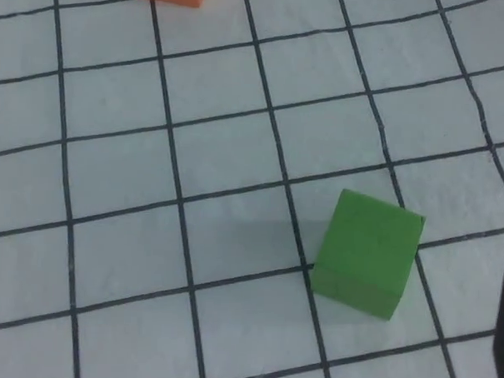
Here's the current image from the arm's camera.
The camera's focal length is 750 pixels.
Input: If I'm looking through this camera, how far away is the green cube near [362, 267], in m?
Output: 0.283 m
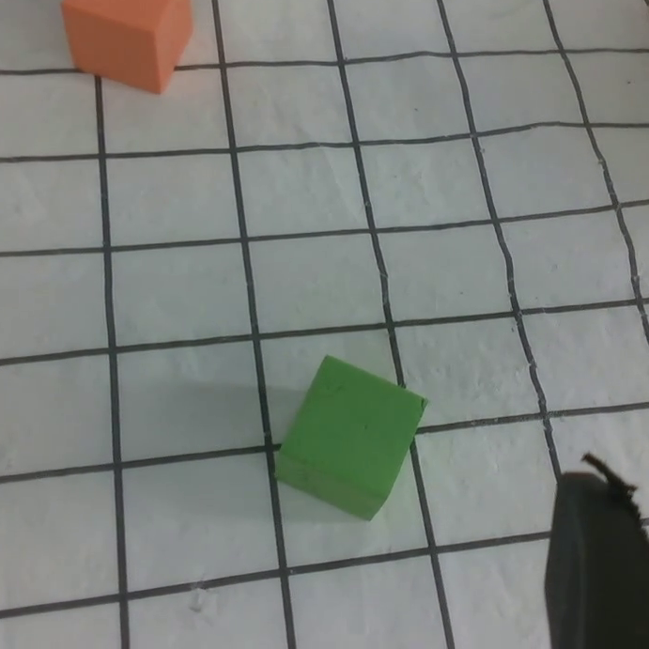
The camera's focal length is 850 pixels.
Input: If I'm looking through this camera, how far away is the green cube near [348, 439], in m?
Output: 0.249 m
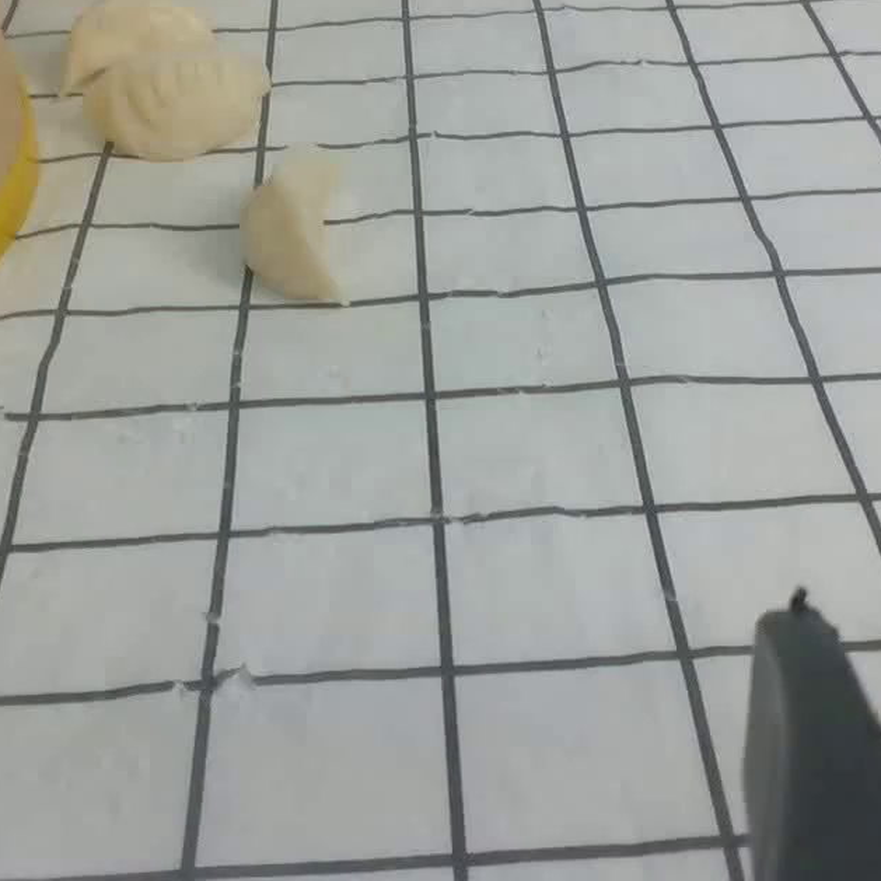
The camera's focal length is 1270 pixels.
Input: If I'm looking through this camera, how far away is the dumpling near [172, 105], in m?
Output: 0.407 m
